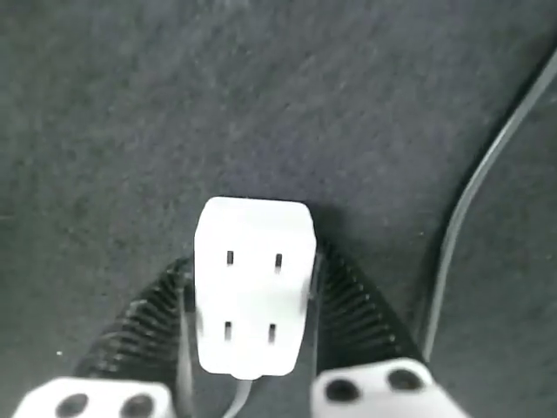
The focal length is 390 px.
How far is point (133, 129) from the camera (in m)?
0.103
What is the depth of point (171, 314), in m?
0.098
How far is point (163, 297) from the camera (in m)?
0.102
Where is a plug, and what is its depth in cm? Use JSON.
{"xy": [254, 246], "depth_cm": 9.8}
